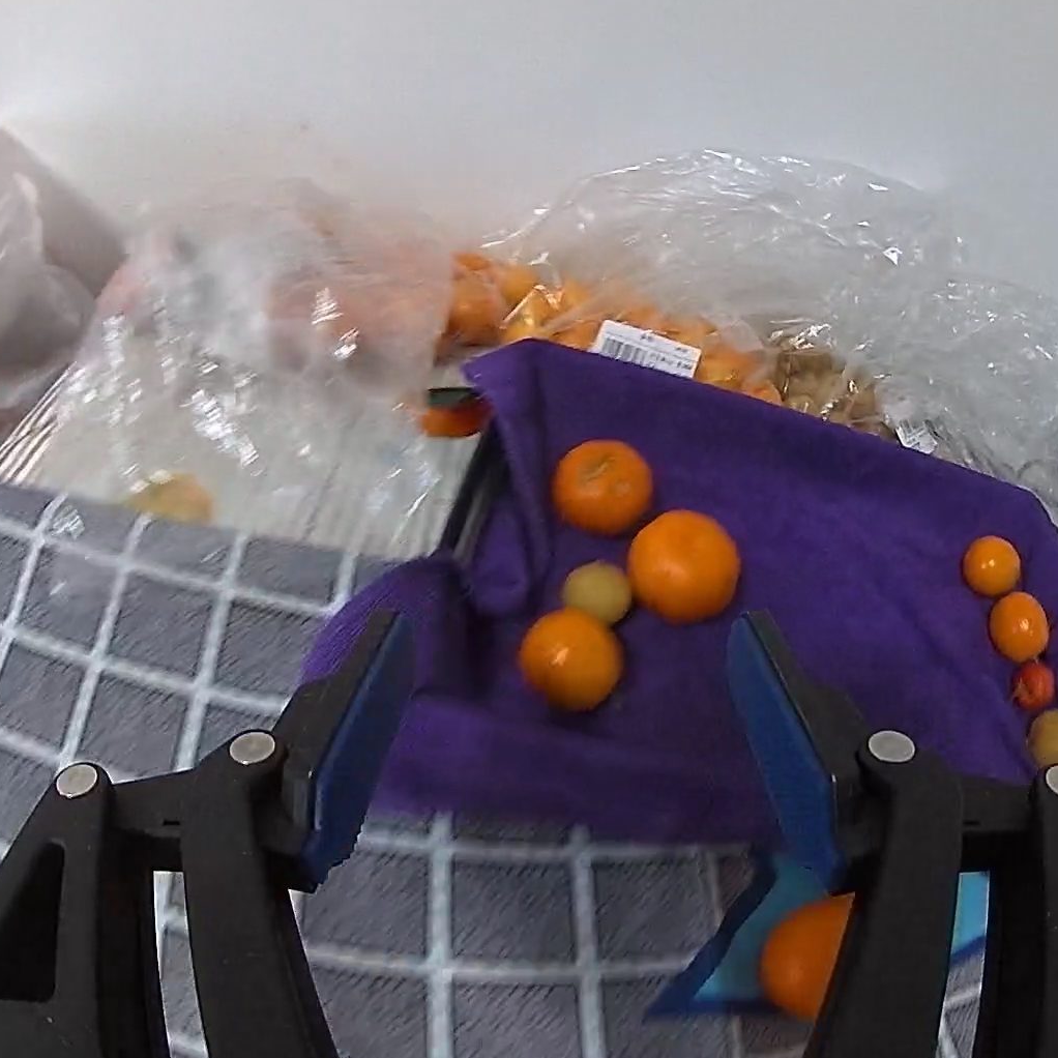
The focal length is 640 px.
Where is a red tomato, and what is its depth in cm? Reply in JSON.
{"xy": [1033, 683], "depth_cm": 22.8}
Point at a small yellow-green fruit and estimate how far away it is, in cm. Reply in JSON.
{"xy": [595, 590], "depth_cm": 22.1}
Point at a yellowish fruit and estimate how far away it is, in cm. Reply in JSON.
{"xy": [1054, 735], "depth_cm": 20.1}
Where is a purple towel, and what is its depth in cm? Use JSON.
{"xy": [842, 528], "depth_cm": 30.5}
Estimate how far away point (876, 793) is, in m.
0.07
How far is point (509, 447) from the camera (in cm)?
25.7
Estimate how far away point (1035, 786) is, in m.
0.06
